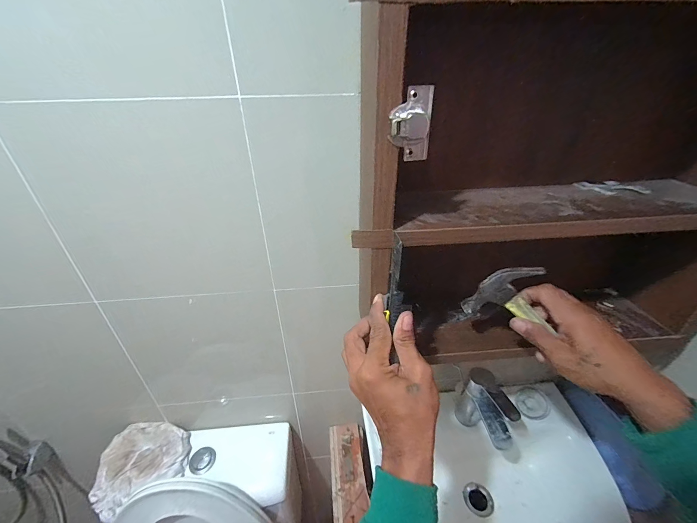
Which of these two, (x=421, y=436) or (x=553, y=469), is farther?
(x=553, y=469)

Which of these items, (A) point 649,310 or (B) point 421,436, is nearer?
(B) point 421,436

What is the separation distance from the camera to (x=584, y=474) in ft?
1.967

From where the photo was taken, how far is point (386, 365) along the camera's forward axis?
308 millimetres

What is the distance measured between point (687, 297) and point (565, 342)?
299 mm

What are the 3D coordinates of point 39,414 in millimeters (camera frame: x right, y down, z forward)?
(-737, 365, 715)

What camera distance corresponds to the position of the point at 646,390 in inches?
11.31

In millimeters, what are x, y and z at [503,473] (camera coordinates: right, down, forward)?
(347, 473, 669)

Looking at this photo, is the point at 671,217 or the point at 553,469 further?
the point at 553,469

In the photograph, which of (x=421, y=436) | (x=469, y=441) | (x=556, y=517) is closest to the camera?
(x=421, y=436)

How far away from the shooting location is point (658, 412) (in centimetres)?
28.1

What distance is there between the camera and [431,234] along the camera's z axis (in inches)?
13.02

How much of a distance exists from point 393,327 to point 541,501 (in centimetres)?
60.0

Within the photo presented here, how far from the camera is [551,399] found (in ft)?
2.251

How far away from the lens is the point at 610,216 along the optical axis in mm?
354

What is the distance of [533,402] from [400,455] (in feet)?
1.849

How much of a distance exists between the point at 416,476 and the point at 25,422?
0.921 m

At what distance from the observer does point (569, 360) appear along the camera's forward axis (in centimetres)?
32.8

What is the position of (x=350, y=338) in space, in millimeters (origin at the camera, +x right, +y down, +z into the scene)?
(3, 88, 345)

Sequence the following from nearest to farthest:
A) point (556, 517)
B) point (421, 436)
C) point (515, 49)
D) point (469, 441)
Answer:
point (421, 436), point (515, 49), point (556, 517), point (469, 441)

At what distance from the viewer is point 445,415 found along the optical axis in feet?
2.456

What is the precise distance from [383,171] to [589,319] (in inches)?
11.02

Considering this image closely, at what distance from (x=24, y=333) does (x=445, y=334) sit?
0.902m
